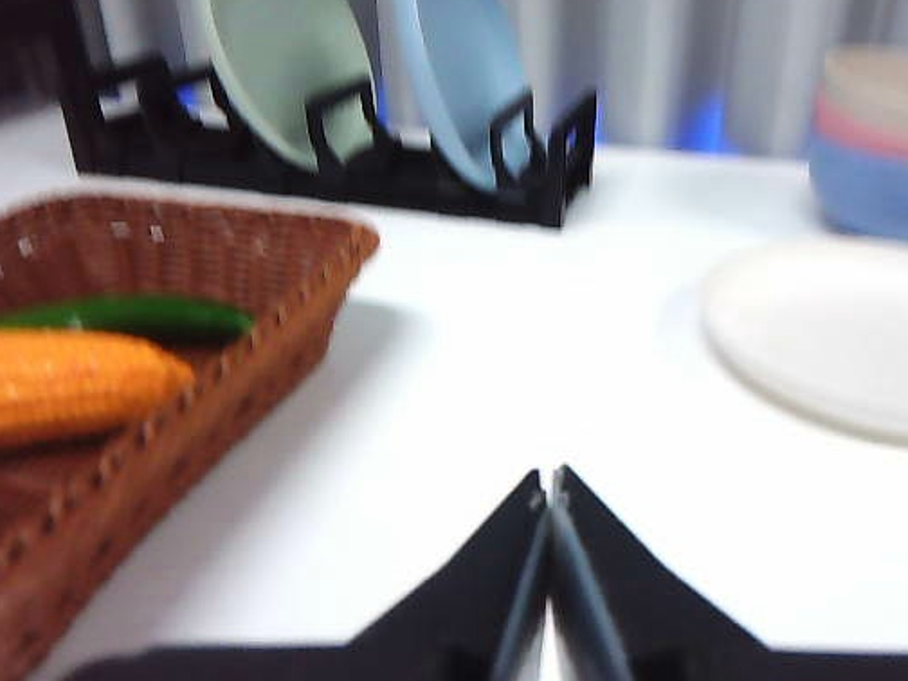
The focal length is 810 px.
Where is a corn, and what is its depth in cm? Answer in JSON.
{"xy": [38, 388], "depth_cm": 29.9}
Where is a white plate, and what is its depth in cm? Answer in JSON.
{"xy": [887, 339], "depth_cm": 44.3}
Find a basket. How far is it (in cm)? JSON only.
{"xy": [51, 514], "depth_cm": 21.2}
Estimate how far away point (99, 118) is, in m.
0.63
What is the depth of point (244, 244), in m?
0.42
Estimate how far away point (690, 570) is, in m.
0.30
